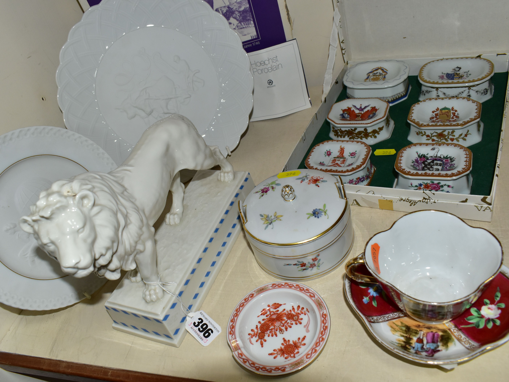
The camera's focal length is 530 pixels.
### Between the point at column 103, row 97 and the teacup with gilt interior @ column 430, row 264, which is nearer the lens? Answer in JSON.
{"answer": "teacup with gilt interior @ column 430, row 264"}

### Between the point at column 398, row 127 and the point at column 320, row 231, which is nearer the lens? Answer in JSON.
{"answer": "point at column 320, row 231"}

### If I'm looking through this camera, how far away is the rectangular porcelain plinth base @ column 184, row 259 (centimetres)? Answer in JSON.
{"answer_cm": 48.4}

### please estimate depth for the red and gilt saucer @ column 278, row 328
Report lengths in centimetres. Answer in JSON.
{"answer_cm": 44.9}

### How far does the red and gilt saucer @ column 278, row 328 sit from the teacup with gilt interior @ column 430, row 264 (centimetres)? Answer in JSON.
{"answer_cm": 13.6}

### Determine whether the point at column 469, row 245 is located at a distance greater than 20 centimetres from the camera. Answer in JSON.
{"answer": true}

